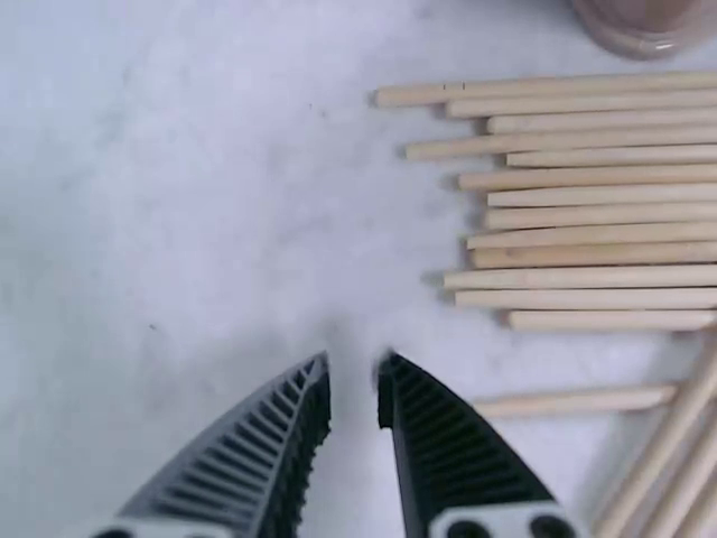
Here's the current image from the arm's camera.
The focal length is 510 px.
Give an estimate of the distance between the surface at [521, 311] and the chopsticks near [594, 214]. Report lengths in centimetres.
3.1 cm or so.

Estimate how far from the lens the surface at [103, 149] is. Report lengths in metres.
Estimated at 0.144 m.

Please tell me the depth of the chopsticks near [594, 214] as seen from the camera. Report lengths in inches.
I'd estimate 5.1 in.

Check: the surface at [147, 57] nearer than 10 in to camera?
Yep

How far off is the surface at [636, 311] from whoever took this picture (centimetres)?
Looks like 12.8 cm.

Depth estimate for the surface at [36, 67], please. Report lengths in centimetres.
Approximately 14.7 cm.

